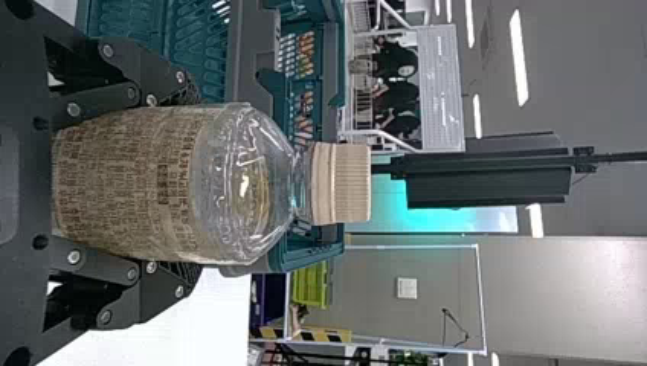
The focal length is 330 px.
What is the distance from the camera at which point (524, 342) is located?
1.950 metres

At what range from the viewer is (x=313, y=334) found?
2.165m

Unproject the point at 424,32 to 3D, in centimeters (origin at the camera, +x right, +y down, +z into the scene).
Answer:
(50.1, -77.4, 171.3)

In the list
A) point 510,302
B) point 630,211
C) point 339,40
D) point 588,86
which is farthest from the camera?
point 588,86

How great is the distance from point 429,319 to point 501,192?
1013 millimetres

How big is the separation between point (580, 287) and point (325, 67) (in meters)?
2.164

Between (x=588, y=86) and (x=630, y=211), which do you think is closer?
(x=630, y=211)

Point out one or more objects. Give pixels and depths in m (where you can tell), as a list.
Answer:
- clear bottle (244, 183)
- basket (336, 46): 0.608 m

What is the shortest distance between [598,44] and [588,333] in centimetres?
228.9

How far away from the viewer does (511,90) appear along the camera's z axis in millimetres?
4496

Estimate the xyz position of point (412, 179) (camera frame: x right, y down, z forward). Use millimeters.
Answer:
(400, -11, 1573)

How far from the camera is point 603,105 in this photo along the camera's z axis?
2.622 m

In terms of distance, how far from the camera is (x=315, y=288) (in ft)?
6.470

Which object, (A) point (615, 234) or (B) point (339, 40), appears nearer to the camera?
(B) point (339, 40)

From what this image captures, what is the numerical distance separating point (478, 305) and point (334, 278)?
921mm

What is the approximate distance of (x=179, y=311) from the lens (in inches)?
21.17

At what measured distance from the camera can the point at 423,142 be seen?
161.9 centimetres

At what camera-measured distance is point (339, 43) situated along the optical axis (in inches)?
24.07
